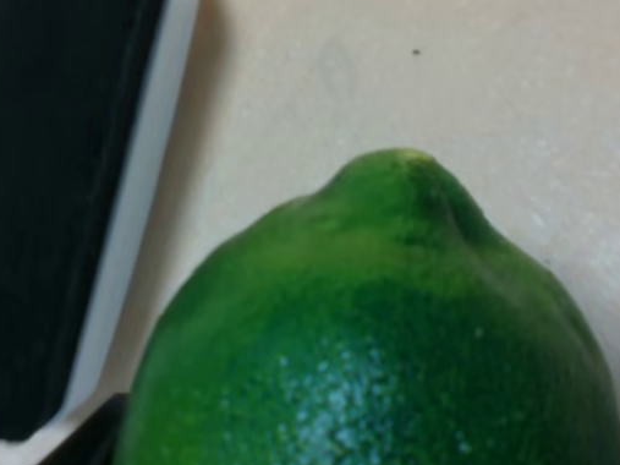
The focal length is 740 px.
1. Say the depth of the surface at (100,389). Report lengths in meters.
Around 0.203 meters.
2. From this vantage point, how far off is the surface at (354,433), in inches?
Estimated at 2.7 inches.
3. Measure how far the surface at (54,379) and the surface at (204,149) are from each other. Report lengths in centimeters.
Straight line: 6.6 centimeters.
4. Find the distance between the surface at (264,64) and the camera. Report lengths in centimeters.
Depth: 17.9 centimeters.
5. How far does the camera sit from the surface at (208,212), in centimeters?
Looks like 18.8 centimeters.
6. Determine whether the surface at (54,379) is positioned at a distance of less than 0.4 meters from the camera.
yes
